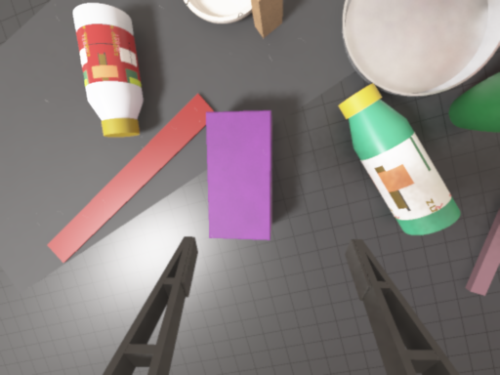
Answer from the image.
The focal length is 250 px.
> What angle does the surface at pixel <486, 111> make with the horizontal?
approx. 85 degrees
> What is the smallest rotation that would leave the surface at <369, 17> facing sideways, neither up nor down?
approx. 90 degrees
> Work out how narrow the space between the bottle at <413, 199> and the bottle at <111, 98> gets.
approx. 174 mm
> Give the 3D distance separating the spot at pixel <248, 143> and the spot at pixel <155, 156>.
approx. 106 mm
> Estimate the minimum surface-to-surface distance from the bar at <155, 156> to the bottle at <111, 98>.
approx. 12 mm
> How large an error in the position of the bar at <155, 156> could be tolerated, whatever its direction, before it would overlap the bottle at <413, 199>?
approx. 109 mm
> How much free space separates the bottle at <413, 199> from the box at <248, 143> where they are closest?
approx. 56 mm
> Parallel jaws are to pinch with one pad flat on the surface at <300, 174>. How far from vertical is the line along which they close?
approx. 0 degrees
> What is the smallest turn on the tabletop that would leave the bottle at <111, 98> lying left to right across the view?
approx. 84 degrees
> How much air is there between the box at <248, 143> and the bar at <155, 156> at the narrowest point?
approx. 4 mm
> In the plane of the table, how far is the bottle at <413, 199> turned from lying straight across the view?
approx. 58 degrees
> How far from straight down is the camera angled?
approx. 10 degrees
